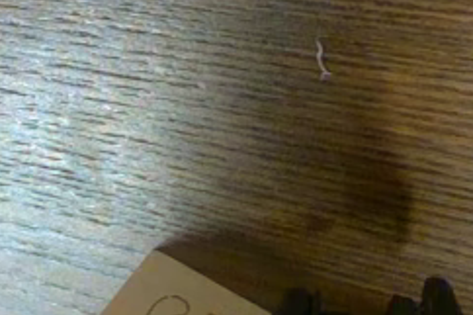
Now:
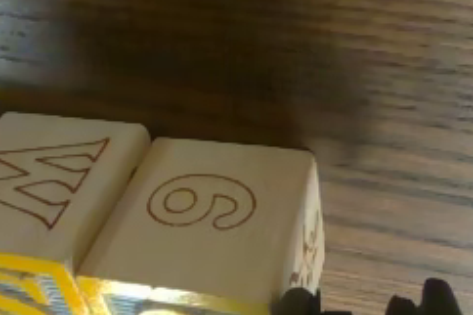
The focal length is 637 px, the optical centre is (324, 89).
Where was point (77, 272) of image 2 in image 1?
out of view
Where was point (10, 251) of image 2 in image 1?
out of view
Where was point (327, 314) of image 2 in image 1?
on the gripper
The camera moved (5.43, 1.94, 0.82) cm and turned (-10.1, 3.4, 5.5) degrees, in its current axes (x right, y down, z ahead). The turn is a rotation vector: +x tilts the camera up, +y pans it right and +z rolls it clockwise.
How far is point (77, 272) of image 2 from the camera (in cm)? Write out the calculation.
In image 1: out of view, so can't triangulate
Depth ≈ 9.2 cm
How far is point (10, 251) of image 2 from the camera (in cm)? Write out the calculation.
In image 1: out of view, so can't triangulate
Depth ≈ 9.2 cm
